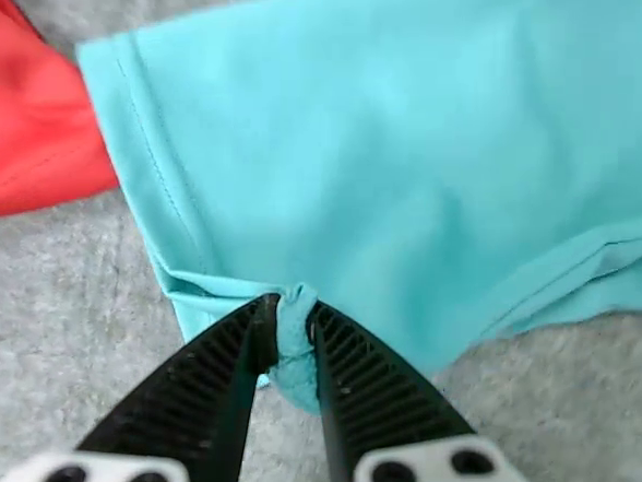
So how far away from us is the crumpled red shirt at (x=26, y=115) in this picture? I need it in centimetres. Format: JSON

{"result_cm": 16.0}

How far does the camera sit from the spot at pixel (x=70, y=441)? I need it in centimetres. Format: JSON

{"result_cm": 19.9}

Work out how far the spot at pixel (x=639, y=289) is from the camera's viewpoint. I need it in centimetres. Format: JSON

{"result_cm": 18.3}

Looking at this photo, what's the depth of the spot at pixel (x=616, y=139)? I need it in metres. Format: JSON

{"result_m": 0.181}

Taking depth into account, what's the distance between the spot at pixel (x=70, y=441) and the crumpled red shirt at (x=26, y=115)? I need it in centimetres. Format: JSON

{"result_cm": 12.7}

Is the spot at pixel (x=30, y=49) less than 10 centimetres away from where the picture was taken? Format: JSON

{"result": false}

